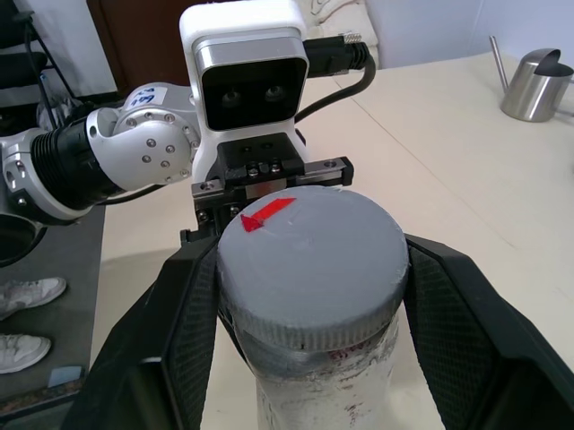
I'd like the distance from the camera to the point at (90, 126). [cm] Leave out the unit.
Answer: 21.4
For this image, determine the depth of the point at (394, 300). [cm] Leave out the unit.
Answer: 8.3
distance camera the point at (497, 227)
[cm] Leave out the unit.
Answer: 36.0
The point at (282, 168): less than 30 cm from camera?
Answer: Yes.
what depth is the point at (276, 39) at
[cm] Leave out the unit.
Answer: 13.0
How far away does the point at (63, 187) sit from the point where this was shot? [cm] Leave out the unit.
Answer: 22.8
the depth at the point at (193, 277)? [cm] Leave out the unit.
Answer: 7.6
